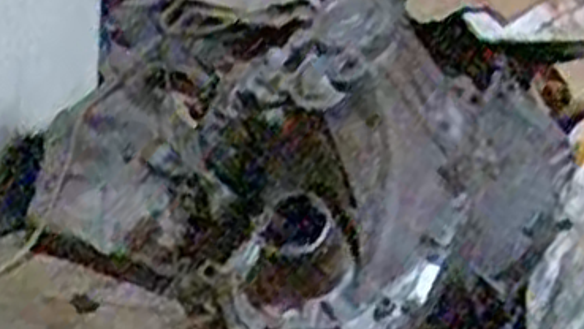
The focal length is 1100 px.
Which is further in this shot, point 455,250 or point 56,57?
point 56,57

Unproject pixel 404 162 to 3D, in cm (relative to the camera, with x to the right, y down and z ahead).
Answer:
(11.7, -0.3, 116.0)

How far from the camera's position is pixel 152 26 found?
4.921ft

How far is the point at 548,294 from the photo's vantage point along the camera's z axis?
124.9 centimetres

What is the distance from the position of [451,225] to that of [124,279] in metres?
0.47

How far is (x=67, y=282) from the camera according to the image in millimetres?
1452

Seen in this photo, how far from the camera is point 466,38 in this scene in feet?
4.31

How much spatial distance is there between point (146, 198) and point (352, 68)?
39.5cm

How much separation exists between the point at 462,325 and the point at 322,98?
0.30 meters

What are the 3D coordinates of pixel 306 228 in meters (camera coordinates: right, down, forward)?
(0.015, 0.068, 1.176)

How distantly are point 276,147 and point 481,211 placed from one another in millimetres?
247

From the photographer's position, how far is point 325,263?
1.18m

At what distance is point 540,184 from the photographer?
1.30 metres

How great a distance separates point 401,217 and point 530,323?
0.709 feet

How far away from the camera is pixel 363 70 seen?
3.665 feet

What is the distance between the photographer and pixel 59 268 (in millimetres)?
1458

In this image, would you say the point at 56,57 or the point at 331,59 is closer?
the point at 331,59

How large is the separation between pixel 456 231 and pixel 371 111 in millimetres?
172

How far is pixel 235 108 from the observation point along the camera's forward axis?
123.2 cm

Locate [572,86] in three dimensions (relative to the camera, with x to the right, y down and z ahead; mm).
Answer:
(352, -99, 1398)
